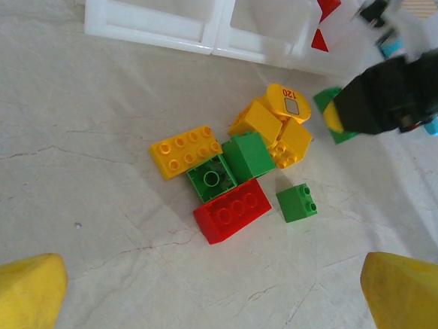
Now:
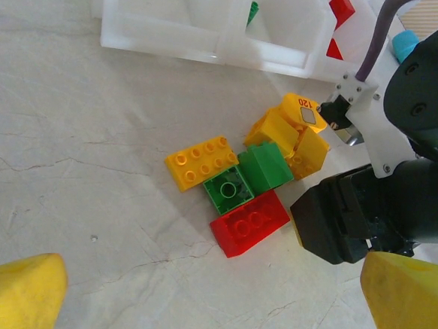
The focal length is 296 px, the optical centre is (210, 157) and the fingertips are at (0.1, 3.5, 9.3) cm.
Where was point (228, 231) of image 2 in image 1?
[211, 219]
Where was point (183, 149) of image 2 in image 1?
[167, 138]
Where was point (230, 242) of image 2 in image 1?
[213, 229]
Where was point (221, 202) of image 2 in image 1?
[204, 191]
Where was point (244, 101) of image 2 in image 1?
[229, 91]
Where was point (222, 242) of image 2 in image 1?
[205, 229]
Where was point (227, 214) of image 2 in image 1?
[210, 203]
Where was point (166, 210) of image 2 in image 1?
[150, 198]
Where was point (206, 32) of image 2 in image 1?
[191, 22]
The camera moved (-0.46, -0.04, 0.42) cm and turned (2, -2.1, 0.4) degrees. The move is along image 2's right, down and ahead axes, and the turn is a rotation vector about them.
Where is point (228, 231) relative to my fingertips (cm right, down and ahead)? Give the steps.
In image 1: (211, 219)
Lens distortion: small
With the camera's turn undone = (211, 219) rotated by (-2, 2.1, -0.4) degrees = (222, 230)
Parallax in x = 222 - 228 = -6 px, too small to triangulate
Estimated depth ≈ 22.3 cm
Right of the camera = (x - centre x) * depth / focal length = (228 - 210) * 22.3 / 296 = 1.4 cm
Down from the camera = (y - centre y) * depth / focal length = (231 - 157) * 22.3 / 296 = 5.6 cm
From the fingertips = (right, down, depth) - fingertips = (1.4, 5.6, 22.3) - (0.1, 3.5, 9.3) = (1.3, 2.1, 13.0) cm
Would closing now pinch that exact spot? no
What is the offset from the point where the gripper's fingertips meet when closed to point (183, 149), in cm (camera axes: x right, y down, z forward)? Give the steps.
In image 1: (167, 138)
Lens distortion: small
With the camera's turn undone = (167, 138) rotated by (-2, 2.1, -0.4) degrees = (178, 149)
Parallax in x = 178 - 183 = -5 px, too small to triangulate
Estimated depth ≈ 26.3 cm
Right of the camera = (x - centre x) * depth / focal length = (183 - 210) * 26.3 / 296 = -2.4 cm
Down from the camera = (y - centre y) * depth / focal length = (149 - 157) * 26.3 / 296 = -0.7 cm
From the fingertips = (right, down, depth) - fingertips = (-2.4, -0.7, 26.3) - (0.1, 3.5, 9.3) = (-2.5, -4.2, 17.0) cm
Would closing now pinch that exact spot? no
